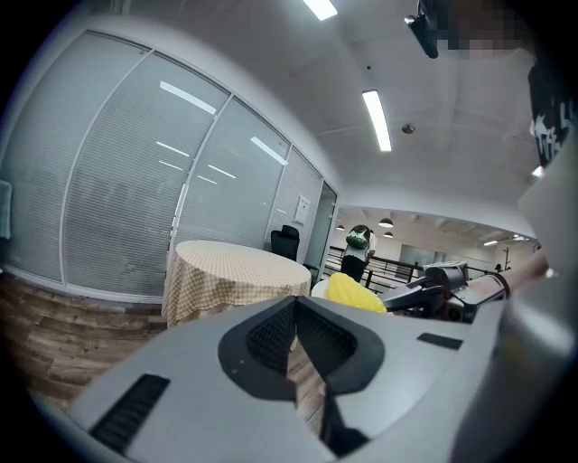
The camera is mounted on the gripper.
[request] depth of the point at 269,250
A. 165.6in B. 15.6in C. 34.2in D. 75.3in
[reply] D
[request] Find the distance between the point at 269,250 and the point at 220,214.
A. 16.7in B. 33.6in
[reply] B
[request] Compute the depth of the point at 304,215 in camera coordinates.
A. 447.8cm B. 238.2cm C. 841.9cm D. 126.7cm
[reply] B
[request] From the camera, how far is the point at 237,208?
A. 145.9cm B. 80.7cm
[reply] A
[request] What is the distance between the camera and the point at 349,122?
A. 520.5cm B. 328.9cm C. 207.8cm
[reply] C
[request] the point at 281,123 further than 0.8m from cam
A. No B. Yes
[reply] B
